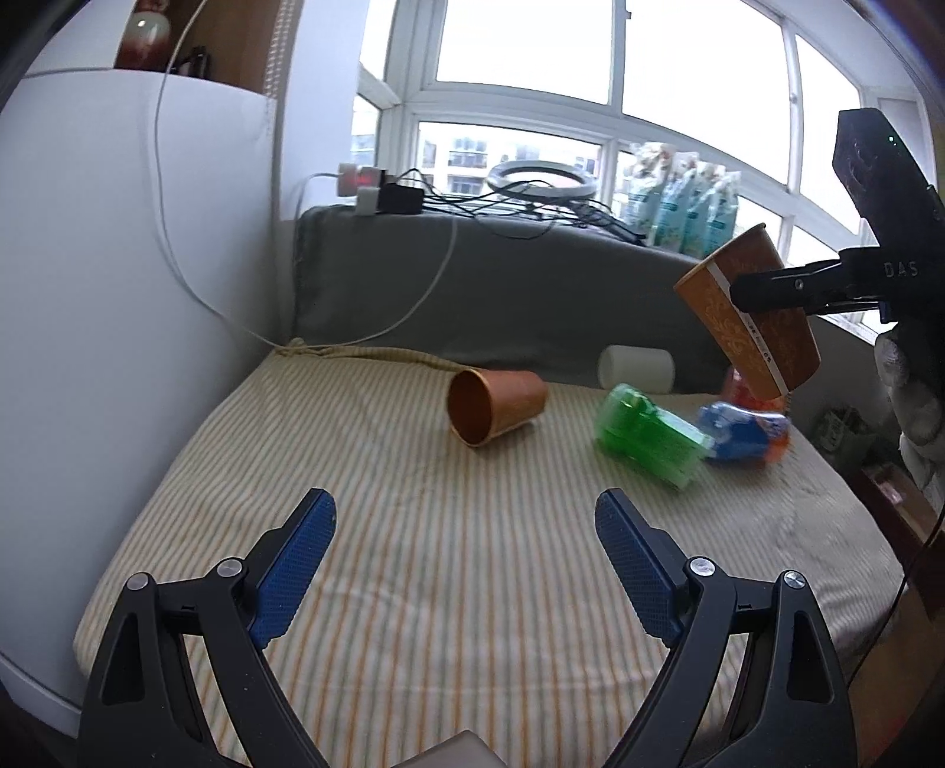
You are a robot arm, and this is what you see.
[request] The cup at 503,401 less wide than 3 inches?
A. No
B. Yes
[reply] B
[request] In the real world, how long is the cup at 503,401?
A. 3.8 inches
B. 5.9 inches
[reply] A
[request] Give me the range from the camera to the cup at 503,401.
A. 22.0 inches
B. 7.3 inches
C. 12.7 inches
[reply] C
